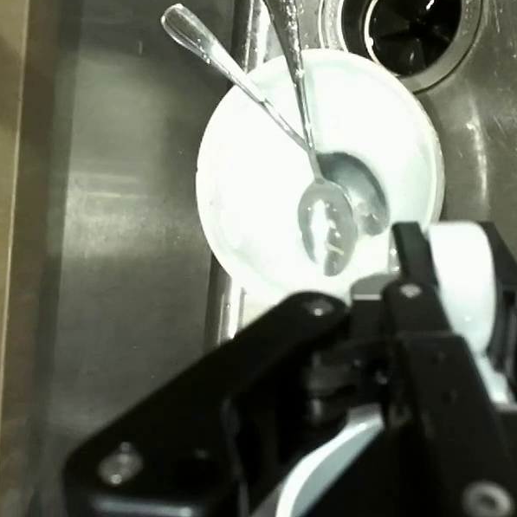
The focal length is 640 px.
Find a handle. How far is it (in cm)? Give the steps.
Location: (181, 24)
Edges: (166, 9), (309, 152)
Size in the image = √((309 - 166)² + (152 - 9)²) = 202 px
Actual size ≈ 12.7 cm
Distance = focal length × actual size / size in the image = 640 × 12.7 / 202 = 40.2 cm
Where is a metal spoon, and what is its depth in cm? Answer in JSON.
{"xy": [324, 212], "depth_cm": 42.0}
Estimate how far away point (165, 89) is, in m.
0.43
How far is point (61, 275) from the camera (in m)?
0.36
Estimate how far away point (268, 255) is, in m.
0.43
